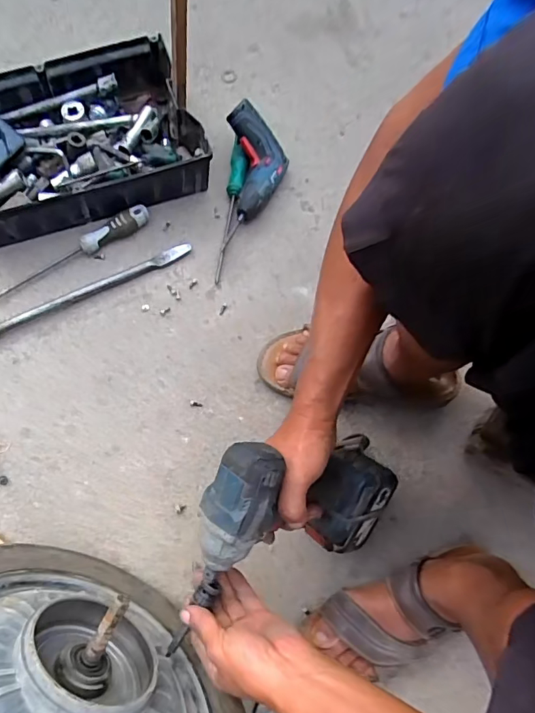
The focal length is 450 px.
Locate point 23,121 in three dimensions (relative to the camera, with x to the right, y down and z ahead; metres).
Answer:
(-0.359, -0.333, 0.662)

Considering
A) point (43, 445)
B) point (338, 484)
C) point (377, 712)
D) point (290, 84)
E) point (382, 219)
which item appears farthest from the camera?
point (290, 84)

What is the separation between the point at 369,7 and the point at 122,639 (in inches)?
37.66

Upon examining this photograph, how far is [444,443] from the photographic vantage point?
0.66 meters

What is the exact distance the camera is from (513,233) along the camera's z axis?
0.20m

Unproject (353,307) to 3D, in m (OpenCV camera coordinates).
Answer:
(0.068, -0.036, 0.423)

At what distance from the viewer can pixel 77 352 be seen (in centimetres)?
61.6

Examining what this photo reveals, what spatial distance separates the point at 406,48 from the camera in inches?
32.97

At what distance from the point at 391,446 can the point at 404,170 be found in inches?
18.55

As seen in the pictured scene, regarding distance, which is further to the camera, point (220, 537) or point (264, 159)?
point (264, 159)

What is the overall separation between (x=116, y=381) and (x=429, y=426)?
0.43 meters

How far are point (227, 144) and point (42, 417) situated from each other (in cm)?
50.0

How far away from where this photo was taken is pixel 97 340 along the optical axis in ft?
2.06

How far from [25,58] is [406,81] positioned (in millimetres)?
593

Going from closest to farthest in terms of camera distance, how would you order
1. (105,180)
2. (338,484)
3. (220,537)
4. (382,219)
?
(382,219), (220,537), (338,484), (105,180)

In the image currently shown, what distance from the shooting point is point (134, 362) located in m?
0.63

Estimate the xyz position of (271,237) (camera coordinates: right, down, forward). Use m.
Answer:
(-0.003, -0.168, 0.727)

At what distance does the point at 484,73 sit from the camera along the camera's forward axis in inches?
8.22

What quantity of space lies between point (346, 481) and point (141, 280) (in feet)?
1.31

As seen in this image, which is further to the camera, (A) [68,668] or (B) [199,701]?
(B) [199,701]

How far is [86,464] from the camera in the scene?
565mm

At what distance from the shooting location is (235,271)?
701 mm
